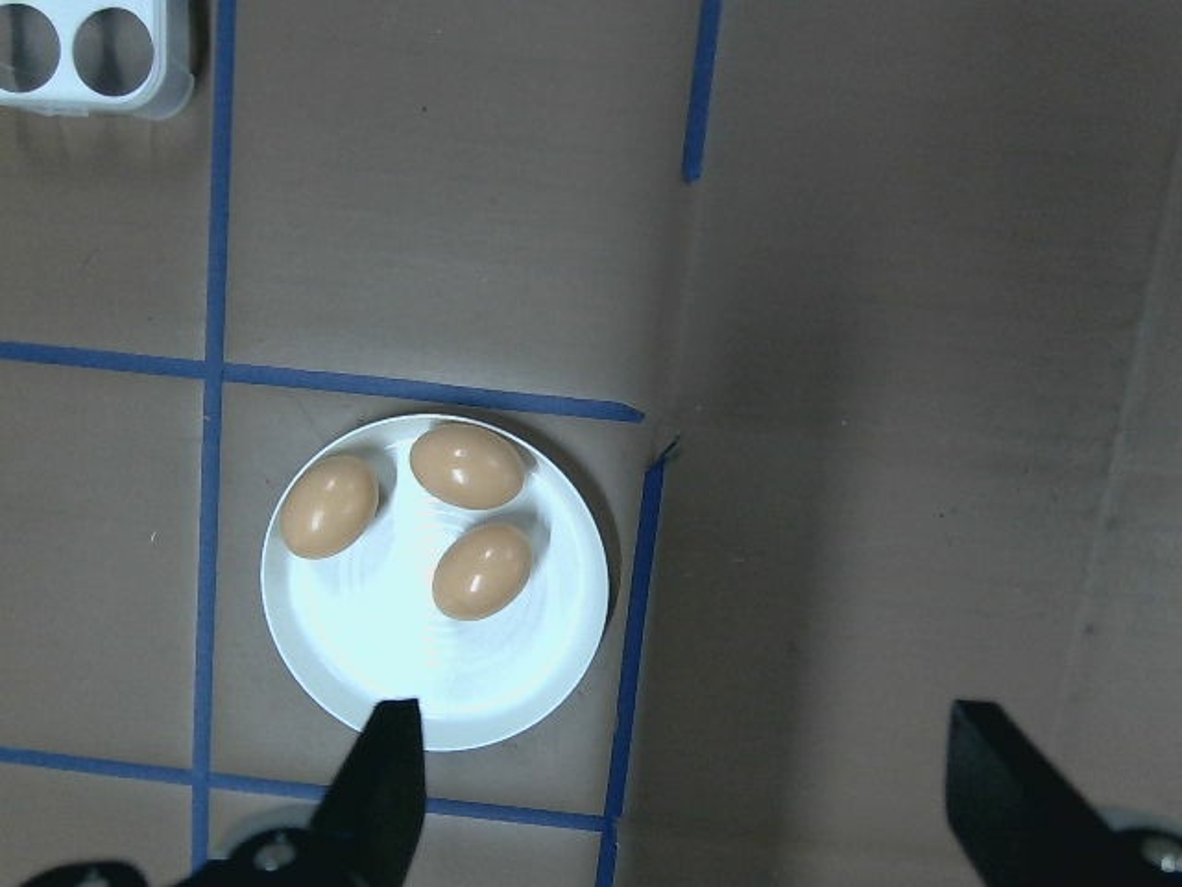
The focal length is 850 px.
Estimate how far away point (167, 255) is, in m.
0.44
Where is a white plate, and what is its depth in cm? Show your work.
Location: (359, 629)
Edge pixels: (266, 532), (602, 627)
Span in pixels = sqrt((602 - 266)^2 + (627 - 532)^2) = 349 px
Physical span ≈ 18.3 cm
Depth = focal length * physical span / span in pixels = 850 * 18.3 / 349 = 44.6 cm
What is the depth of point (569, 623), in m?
0.46
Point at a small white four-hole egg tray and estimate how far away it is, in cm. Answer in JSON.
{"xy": [60, 36], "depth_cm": 39.7}
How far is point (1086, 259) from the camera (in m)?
0.42
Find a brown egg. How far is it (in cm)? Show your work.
Location: (329, 507)
Edge pixels: (289, 547), (368, 468)
Span in pixels = sqrt((368 - 289)^2 + (547 - 468)^2) = 112 px
Physical span ≈ 5.5 cm
Depth = focal length * physical span / span in pixels = 850 * 5.5 / 112 = 41.7 cm
